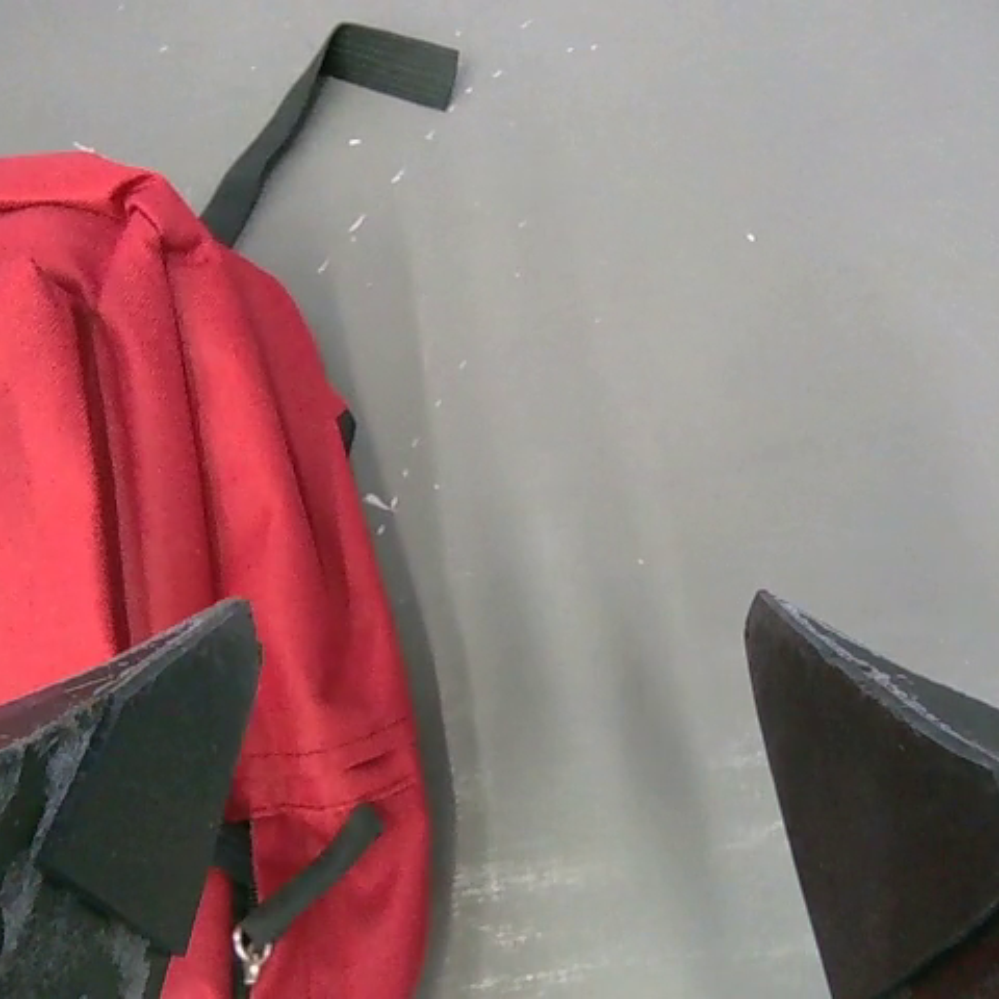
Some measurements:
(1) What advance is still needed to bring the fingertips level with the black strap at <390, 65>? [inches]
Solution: Around 12in to go.
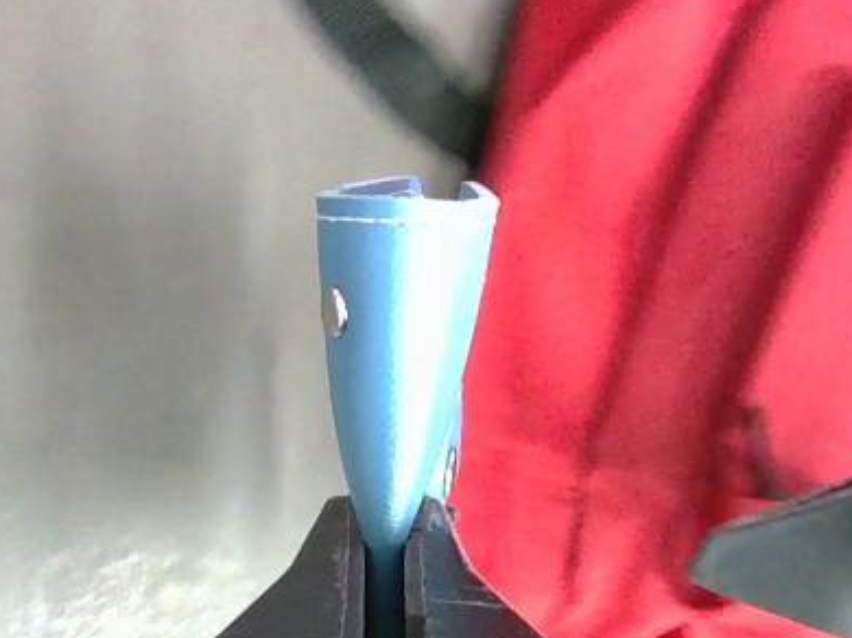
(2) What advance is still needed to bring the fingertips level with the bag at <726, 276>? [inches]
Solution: Around 5in to go.
